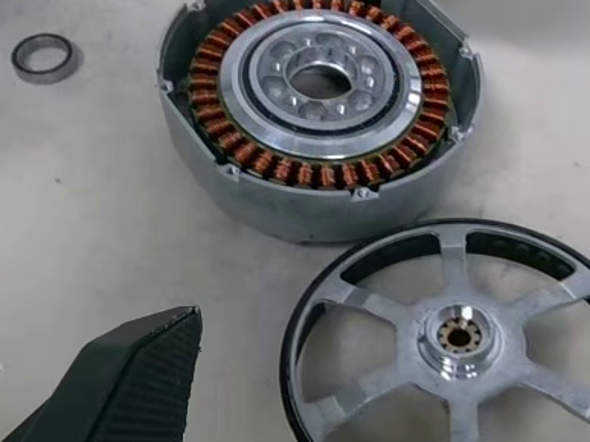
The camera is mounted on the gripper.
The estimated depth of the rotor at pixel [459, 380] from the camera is 13.1 cm.
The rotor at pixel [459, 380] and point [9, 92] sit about 16.2 cm from each other.
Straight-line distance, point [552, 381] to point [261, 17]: 13.3 cm.
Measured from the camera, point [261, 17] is 19.0 cm away.
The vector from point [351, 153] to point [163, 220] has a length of 5.7 cm.
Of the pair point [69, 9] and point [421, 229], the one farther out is point [69, 9].
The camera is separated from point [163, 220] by 17.7 cm.
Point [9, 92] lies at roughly 19.8 cm from the camera.
